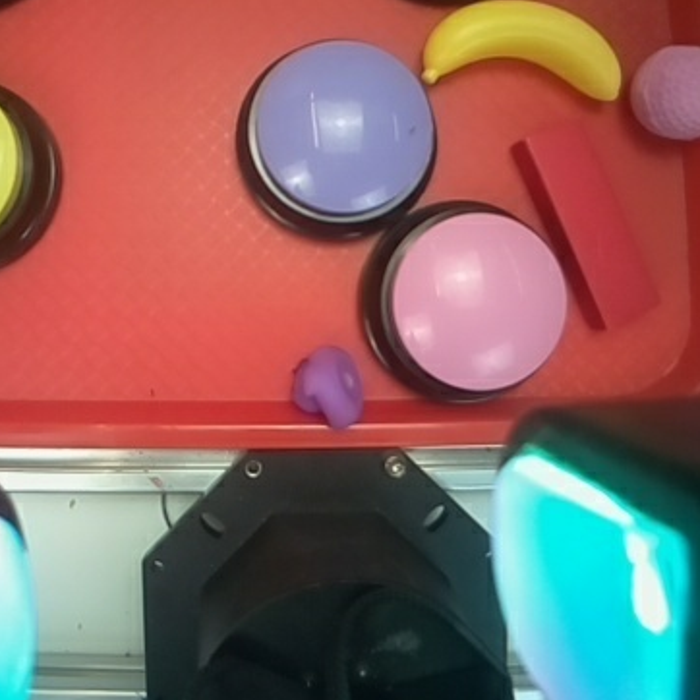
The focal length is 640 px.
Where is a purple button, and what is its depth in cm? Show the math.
Location: (339, 130)
Edges: (244, 136), (436, 136)
Size in the image = 436 - 244 = 192 px
Real size ≈ 7.8 cm
Distance = focal length * real size / size in the image = 640 * 7.8 / 192 = 26.0 cm
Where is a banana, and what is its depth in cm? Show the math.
Location: (525, 41)
Edges: (428, 37), (616, 56)
Size in the image = sqrt((616 - 428)^2 + (56 - 37)^2) = 189 px
Real size ≈ 8.4 cm
Distance = focal length * real size / size in the image = 640 * 8.4 / 189 = 28.4 cm
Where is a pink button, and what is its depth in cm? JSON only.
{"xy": [476, 302], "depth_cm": 25.3}
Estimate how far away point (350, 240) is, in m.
0.29
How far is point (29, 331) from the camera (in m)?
0.28
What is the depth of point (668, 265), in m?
0.29
